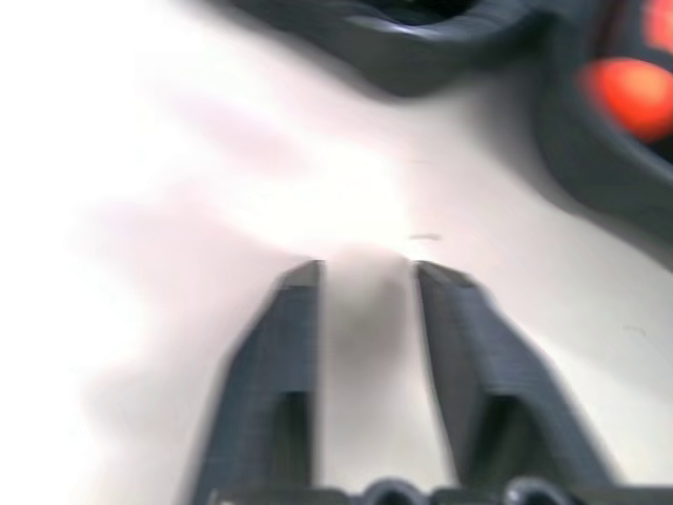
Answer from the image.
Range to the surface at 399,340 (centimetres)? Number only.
9.9
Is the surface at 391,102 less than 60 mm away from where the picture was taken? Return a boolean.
False
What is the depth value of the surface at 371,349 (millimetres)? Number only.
97
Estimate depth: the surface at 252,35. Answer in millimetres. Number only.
127
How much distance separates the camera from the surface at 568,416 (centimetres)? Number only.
6.1
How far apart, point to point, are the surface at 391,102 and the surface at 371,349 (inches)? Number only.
2.8
